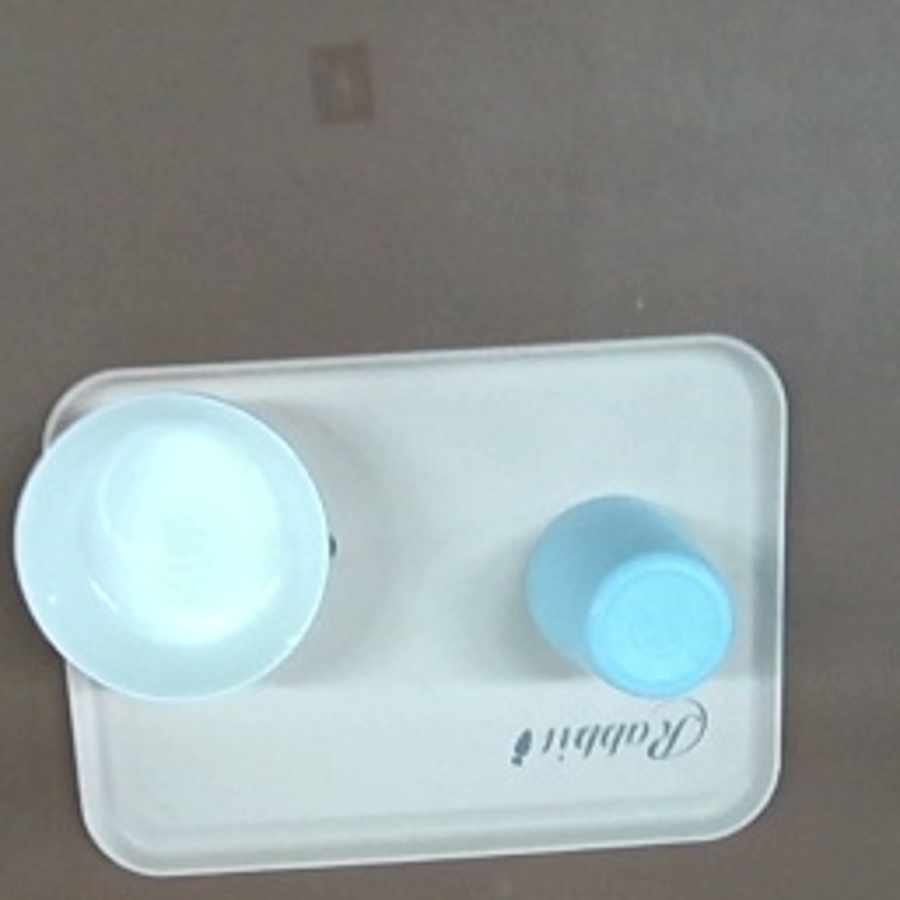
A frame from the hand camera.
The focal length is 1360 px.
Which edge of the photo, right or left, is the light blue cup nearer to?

right

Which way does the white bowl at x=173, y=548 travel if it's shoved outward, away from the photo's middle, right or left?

left

